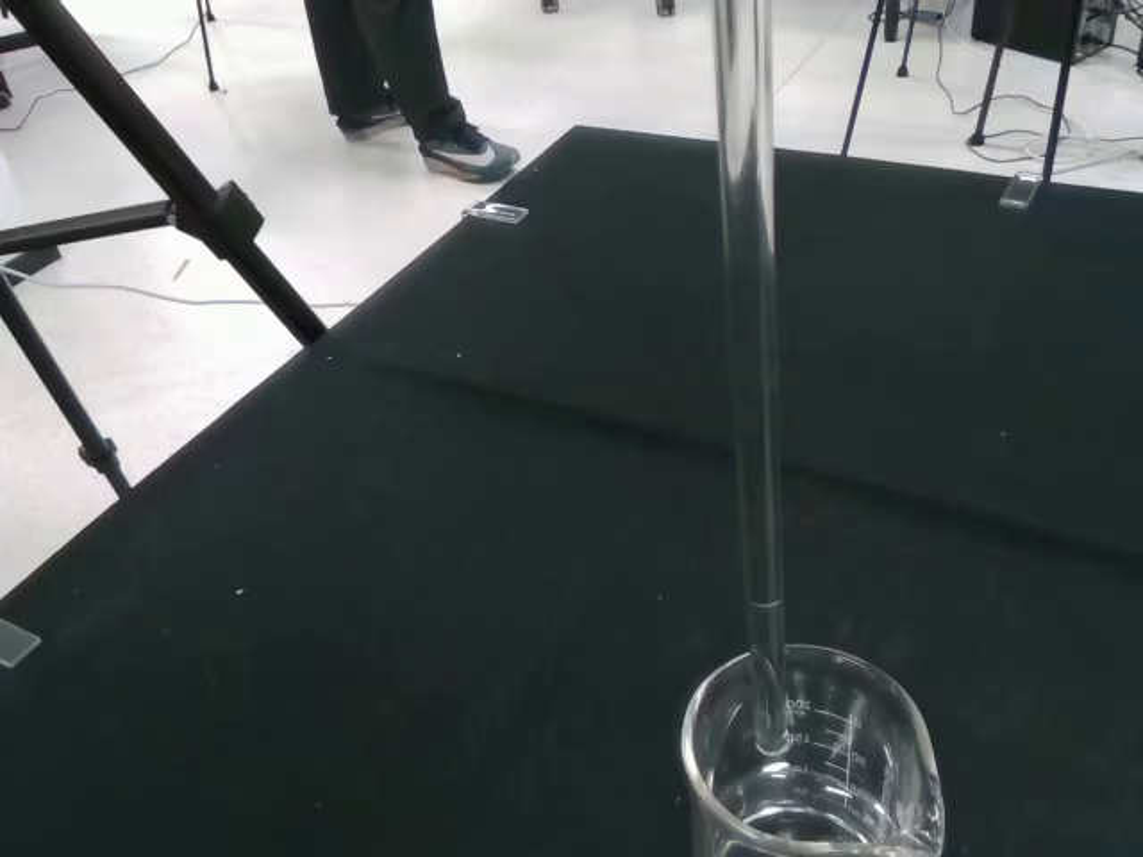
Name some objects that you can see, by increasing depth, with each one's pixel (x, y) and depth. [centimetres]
1. clear glass beaker: [856, 775], 34.4 cm
2. black tripod: [225, 220], 63.9 cm
3. black sneaker: [468, 156], 238.7 cm
4. black sneaker: [358, 127], 264.4 cm

